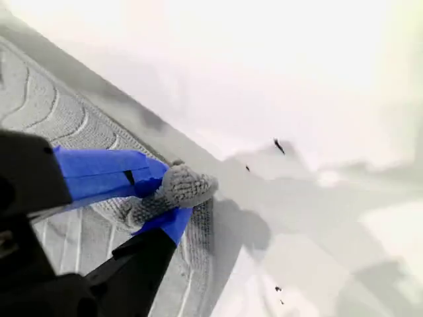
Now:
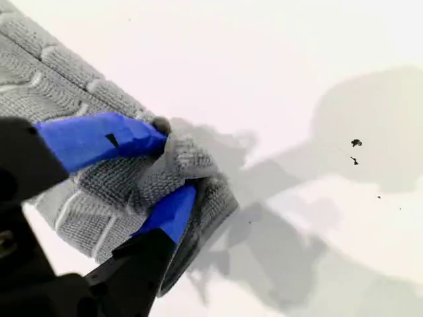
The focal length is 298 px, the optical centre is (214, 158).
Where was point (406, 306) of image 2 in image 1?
out of view
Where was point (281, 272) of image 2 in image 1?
out of view
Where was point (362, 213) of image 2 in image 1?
out of view
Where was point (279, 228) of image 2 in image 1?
out of view
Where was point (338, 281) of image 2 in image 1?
out of view
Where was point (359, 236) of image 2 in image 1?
out of view
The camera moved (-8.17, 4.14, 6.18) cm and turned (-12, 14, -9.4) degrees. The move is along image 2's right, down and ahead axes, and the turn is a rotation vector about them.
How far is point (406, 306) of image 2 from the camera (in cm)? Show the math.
Match in image 1: out of view, so can't triangulate
Depth by eye ≈ 14.9 cm
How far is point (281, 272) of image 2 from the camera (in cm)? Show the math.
Match in image 1: out of view, so can't triangulate
Depth by eye ≈ 17.2 cm
